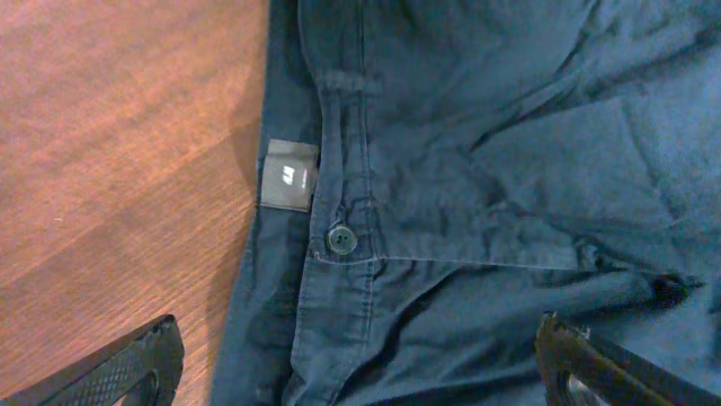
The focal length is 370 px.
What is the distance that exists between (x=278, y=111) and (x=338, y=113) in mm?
36

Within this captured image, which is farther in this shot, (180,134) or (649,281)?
(649,281)

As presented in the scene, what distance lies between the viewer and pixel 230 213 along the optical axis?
0.721 feet

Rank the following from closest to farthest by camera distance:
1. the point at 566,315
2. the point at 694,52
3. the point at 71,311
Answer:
the point at 71,311 < the point at 566,315 < the point at 694,52

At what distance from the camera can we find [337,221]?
21.3 centimetres

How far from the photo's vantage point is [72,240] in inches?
7.99

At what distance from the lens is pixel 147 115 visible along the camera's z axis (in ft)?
0.711

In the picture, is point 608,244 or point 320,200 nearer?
point 320,200

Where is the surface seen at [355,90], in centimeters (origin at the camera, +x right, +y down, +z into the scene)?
(-0.4, -7.0, 22.5)

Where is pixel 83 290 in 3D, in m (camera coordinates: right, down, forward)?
(-0.155, 0.048, 0.202)

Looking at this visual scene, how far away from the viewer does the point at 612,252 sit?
23.7 cm

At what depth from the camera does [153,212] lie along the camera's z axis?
212mm

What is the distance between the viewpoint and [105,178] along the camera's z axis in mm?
209

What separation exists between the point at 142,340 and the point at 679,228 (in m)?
0.310

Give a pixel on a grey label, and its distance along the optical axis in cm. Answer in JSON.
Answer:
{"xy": [286, 176], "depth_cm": 21.6}

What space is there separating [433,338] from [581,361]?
14.5 centimetres

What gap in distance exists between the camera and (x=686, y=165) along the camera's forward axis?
0.829 feet

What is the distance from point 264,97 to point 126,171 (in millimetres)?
91
